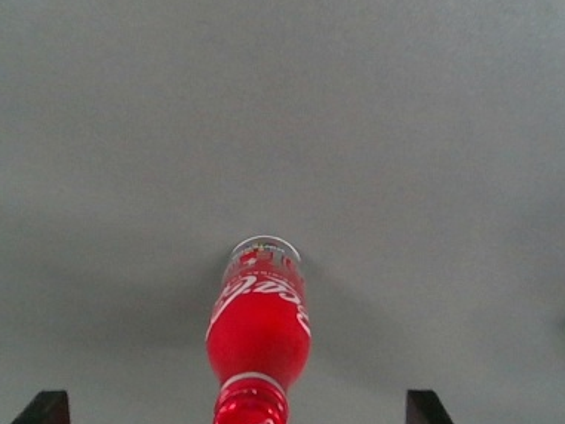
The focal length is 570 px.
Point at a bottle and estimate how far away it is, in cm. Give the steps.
Pixel: (258, 329)
Edges: (206, 349), (309, 349)
Size in the image = 309 - 206 = 103 px
Physical size ~ 4.9 cm
Distance from the camera = focal length * physical size / size in the image = 570 * 4.9 / 103 = 27.1 cm
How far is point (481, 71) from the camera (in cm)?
36.0
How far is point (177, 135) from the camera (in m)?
0.37
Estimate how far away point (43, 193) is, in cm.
38.4
